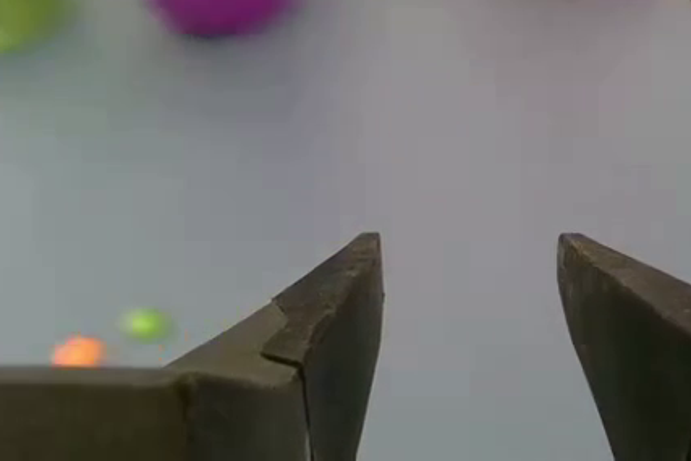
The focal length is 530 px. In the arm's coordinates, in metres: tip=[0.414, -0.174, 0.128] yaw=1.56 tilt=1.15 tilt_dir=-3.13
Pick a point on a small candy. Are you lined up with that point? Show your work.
Small candy: at (81, 353)
Where the gripper would land if lowered straight down: below the picture
Offset right in the picture ≈ -0.178 m
Offset up in the picture ≈ 0.051 m
Picture right, in the arm's axes = (cos(yaw), sin(yaw)) = (cos(1.56), sin(1.56)) = (0.011, 1.000)
Picture up, in the arm's axes = (-sin(yaw), cos(yaw)) = (-1.000, 0.011)
Move = offset right × picture right + offset up × picture up = -0.178 × (0.011, 1.000) + 0.051 × (-1.000, 0.011) = (-0.053, -0.177) m
New position = tip + move = (0.414, -0.174) + (-0.053, -0.177) = (0.361, -0.351) m
Distance to move = √((-0.053)² + (-0.177)²) = 0.185 m
Lined up (within 0.02 m)? 0.185 ≥ 0.02, so no
